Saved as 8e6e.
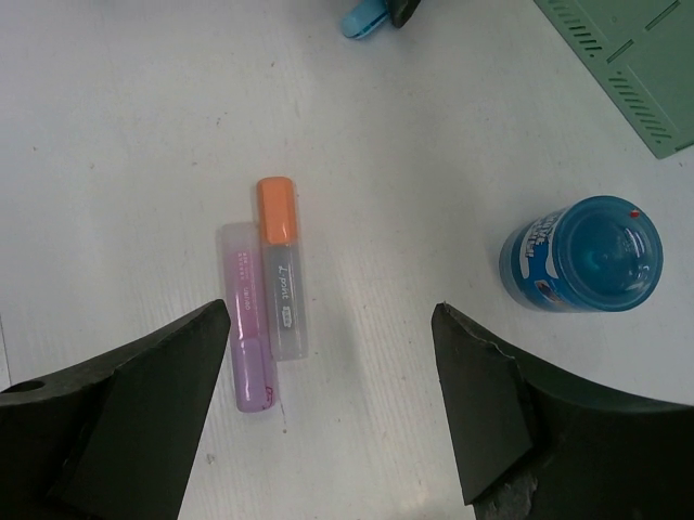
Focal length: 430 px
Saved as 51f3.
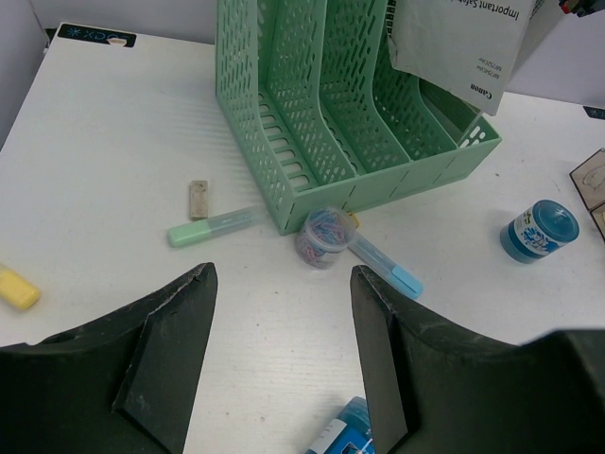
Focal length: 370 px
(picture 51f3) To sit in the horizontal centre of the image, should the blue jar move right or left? left
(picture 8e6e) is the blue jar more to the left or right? right
